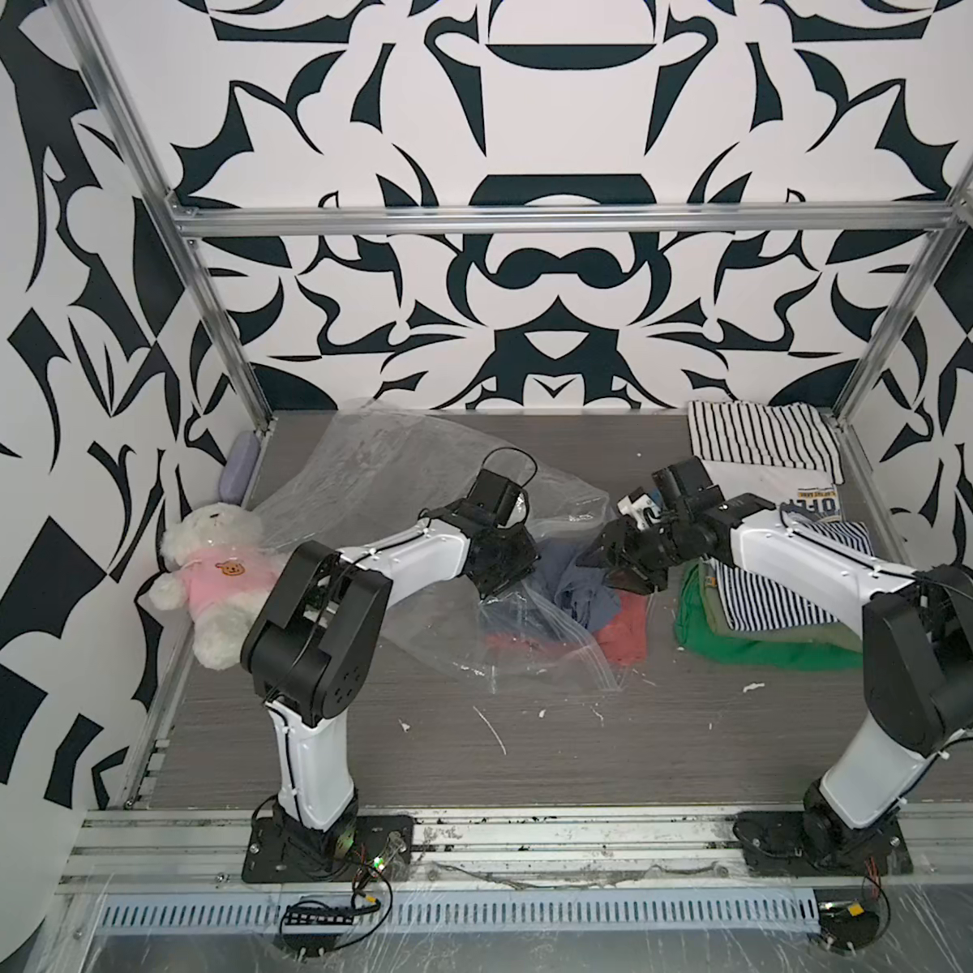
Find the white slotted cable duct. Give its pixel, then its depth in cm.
(399, 910), 71.4 cm
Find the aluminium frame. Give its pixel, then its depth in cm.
(838, 887), 74.1 cm
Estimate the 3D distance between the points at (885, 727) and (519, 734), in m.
0.477
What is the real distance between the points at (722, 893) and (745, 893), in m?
0.027
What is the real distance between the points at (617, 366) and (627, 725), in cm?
65.5
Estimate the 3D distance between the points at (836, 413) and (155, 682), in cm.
131.1
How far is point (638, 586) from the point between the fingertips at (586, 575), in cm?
8.5
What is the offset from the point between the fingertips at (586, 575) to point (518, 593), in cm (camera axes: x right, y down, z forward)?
-9.7, 3.0, 2.6
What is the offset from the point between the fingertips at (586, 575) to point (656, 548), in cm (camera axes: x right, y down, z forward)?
8.0, -4.9, -9.3
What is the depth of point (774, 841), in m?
0.748
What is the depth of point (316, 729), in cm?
51.9
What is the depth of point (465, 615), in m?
0.926
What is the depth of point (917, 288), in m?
1.024
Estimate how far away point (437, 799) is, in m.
0.796
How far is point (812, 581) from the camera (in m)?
0.568
